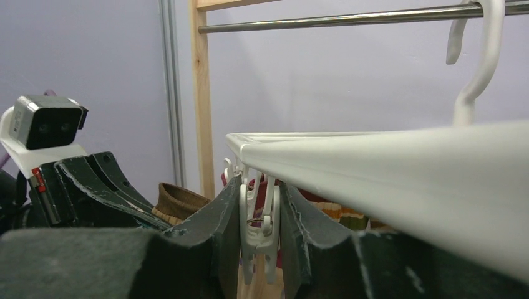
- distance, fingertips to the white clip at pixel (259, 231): 1.2 in.
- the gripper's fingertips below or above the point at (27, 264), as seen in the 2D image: Above.
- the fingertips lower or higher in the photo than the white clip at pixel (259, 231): Higher.
